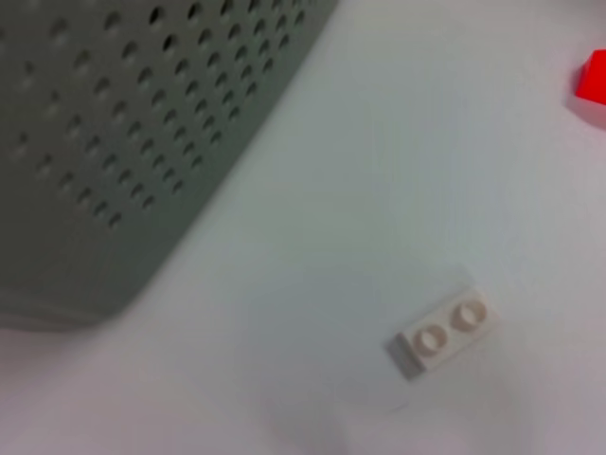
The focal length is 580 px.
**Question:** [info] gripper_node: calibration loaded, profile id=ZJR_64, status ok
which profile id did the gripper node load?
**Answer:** ZJR_64

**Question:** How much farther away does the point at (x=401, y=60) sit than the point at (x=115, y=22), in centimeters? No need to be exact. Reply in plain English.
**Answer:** Just about 11 cm.

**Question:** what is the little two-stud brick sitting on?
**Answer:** a white surface

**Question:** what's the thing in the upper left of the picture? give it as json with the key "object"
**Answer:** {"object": "dark grey piece with rows of small holes"}

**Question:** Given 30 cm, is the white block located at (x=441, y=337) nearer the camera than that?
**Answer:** yes

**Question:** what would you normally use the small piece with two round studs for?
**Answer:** it's a toy building brick, used for snapping together with others to build things.

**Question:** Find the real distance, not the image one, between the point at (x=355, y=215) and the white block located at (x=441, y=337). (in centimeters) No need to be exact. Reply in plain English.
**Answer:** Close to 5 cm.

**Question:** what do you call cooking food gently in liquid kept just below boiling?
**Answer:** simmering

